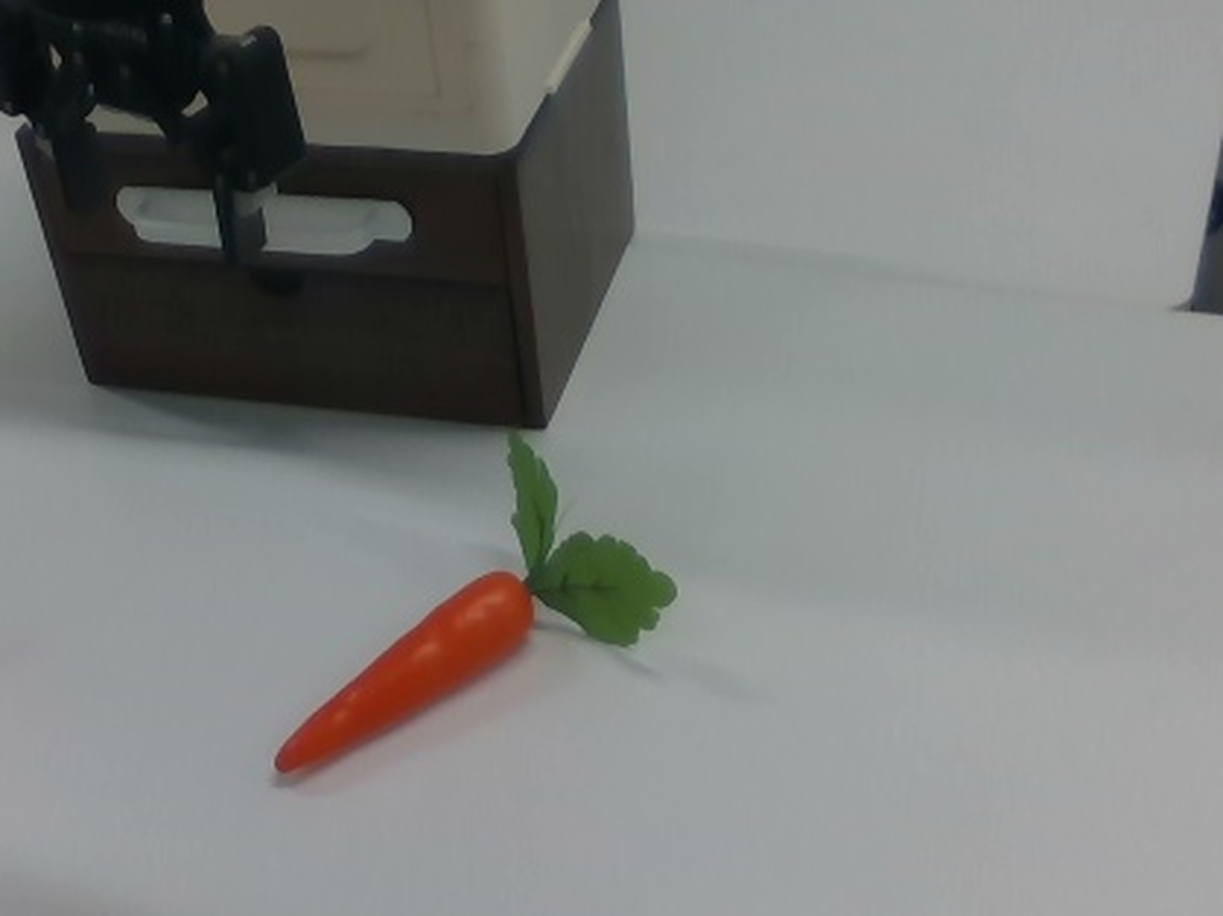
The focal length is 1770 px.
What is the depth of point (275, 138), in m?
0.72
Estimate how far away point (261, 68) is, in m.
0.69
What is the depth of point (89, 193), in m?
0.79
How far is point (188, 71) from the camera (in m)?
0.70
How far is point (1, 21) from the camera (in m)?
0.75
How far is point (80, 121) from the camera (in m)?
0.78
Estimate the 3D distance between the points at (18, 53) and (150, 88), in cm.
8.4
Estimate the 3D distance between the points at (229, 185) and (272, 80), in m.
0.05
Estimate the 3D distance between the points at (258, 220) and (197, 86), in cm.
6.1
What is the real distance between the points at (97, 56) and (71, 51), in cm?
1.1
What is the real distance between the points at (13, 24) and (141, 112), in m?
0.07
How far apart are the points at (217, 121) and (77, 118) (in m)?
0.09
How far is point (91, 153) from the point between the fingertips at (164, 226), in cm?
4.9
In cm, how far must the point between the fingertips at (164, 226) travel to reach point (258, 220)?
5.9
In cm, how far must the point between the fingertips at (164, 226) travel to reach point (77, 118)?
6.1
